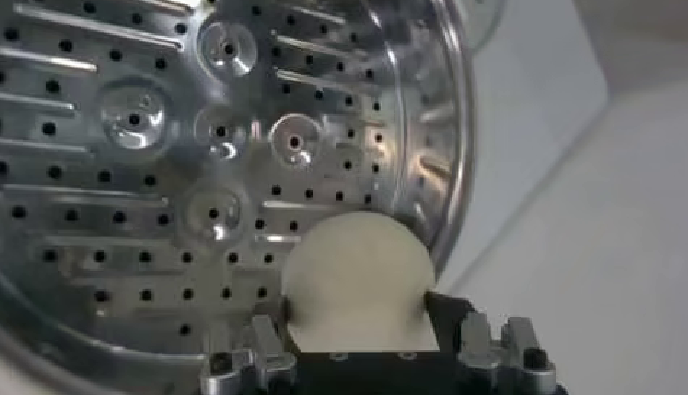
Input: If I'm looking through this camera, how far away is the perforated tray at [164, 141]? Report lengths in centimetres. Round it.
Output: 28 centimeters
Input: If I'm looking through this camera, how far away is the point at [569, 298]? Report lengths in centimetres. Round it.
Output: 51 centimeters
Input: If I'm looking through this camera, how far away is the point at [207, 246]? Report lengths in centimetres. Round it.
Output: 30 centimeters
